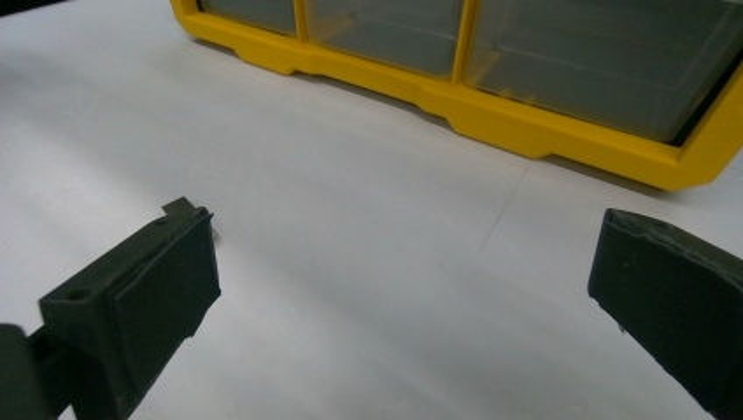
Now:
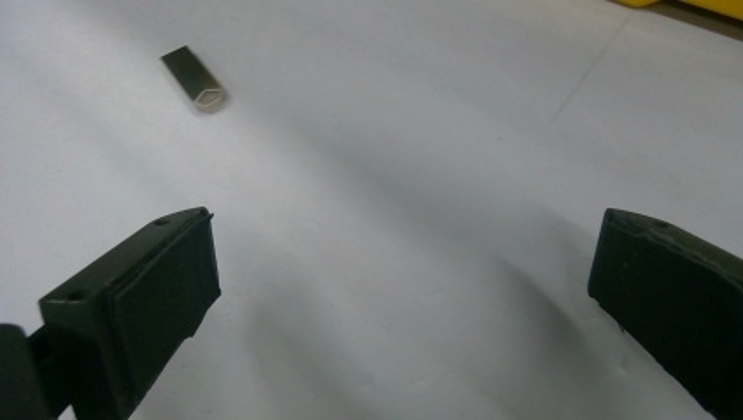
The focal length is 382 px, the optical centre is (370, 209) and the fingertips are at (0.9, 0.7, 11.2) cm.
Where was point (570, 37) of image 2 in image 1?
[487, 182]
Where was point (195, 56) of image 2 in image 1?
[192, 205]
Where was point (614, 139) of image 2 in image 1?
[529, 262]
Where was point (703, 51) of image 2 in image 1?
[585, 191]
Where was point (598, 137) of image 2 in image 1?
[517, 261]
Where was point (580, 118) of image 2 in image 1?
[502, 246]
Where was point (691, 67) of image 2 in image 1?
[578, 203]
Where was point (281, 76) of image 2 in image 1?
[264, 219]
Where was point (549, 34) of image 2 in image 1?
[471, 179]
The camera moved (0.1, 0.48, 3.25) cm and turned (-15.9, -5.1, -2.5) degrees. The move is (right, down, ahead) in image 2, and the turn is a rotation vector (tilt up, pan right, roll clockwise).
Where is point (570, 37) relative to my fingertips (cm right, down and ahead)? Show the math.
Same point in image 1: (487, 182)
Lens distortion: small
Without the rotation = (487, 182) rotated by (15.9, 5.1, 2.5) degrees = (538, 74)
Parallax in y = 74 − 37 = 37 px
Pixels from centre = 74 − 209 = -135 px
Depth = (focal length × move down − pixels from centre × move ahead) / parallax = (382 × 0.48 − (-135) × 3.25) / 37 = (183.36 − (-438.75)) / 37 = 622.11 / 37 = 16.8 cm
Right of the camera ≈ 8.9 cm
Down from the camera ≈ -7.7 cm
Offset = (right, down, depth) − fingertips = (8.9, -7.7, 16.8) − (0.9, 0.7, 11.2) = (8.0, -8.4, 5.6) cm
Between the fingers? no
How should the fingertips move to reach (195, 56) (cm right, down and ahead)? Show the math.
Same point in image 1: (192, 205)
Lens distortion: small
Without the rotation = (192, 205) rotated by (15.9, 5.1, 2.5) degrees = (228, 91)
Parallax in y = 91 − 56 = 35 px
Pixels from centre = 91 − 209 = -118 px
Depth = (focal length × move down − pixels from centre × move ahead) / parallax = (382 × 0.48 − (-118) × 3.25) / 35 = (183.36 − (-383.5)) / 35 = 566.86 / 35 = 16.2 cm
Right of the camera = (x − centre x) × depth / focal length = (195 − 370) × 16.2 / 382 = -7.4 cm
Down from the camera = (y − centre y) × depth / focal length = (56 − 209) × 16.2 / 382 = -6.5 cm
Offset = (right, down, depth) − fingertips = (-7.4, -6.5, 16.2) − (0.9, 0.7, 11.2) = (-8.3, -7.2, 5.0) cm
Between the fingers? no
